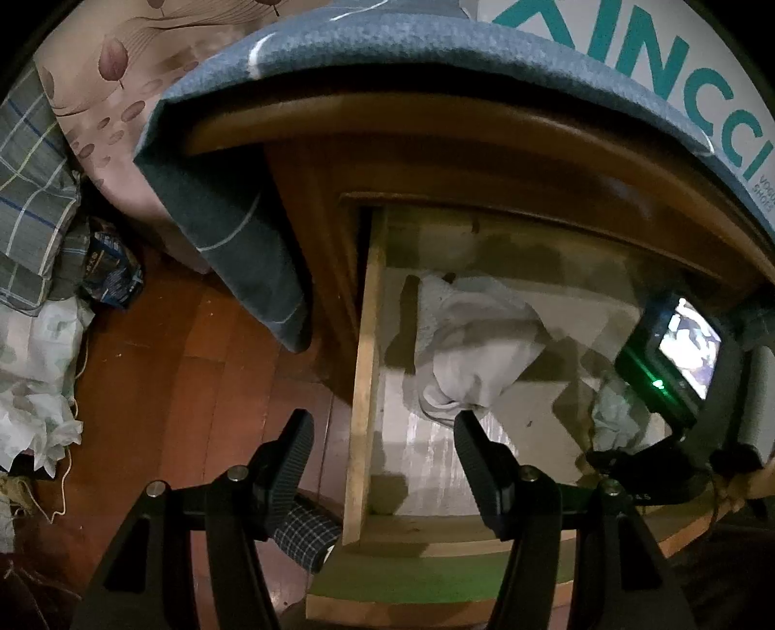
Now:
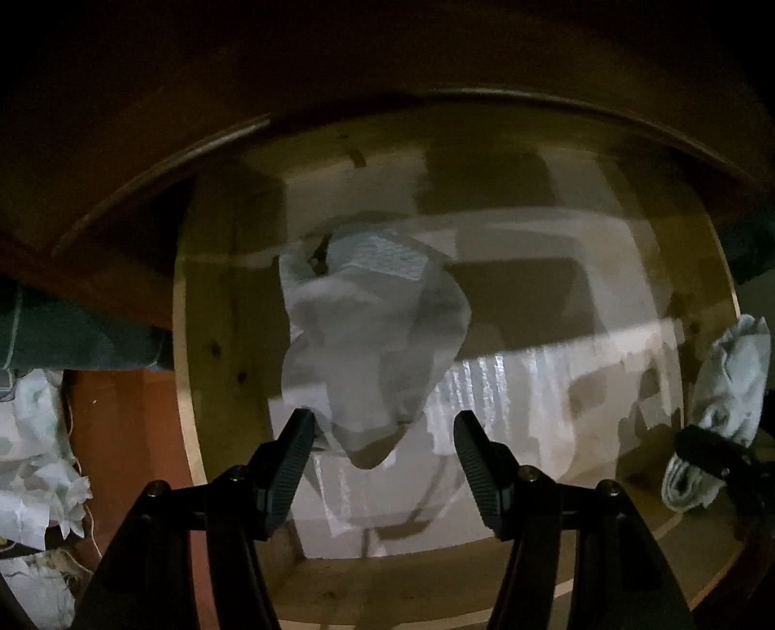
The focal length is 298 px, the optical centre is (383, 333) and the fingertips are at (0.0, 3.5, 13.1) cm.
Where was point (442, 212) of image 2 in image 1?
[526, 278]
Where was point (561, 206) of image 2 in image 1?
[599, 292]
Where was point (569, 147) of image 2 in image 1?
[609, 251]
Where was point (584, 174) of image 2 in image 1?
[616, 272]
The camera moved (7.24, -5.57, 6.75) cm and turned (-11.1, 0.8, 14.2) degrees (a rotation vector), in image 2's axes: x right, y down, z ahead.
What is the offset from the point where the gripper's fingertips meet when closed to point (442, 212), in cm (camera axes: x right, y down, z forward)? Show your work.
Match in image 1: (526, 278)
Lens distortion: too large to triangulate
Depth ≈ 17.8 cm
Right of the camera ≈ 3.8 cm
Down from the camera ≈ -7.8 cm
From the fingertips = (right, down, depth) - fingertips = (3.8, -7.8, 17.8) - (0.0, 3.5, 13.1) = (3.8, -11.3, 4.7) cm
Between the fingers? no
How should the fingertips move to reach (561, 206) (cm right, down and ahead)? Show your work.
Match in image 1: (599, 292)
Lens distortion: too large to triangulate
Depth ≈ 17.4 cm
Right of the camera ≈ 12.9 cm
Down from the camera ≈ -9.3 cm
From the fingertips = (right, down, depth) - fingertips = (12.9, -9.3, 17.4) - (0.0, 3.5, 13.1) = (12.9, -12.8, 4.3) cm
Between the fingers? no
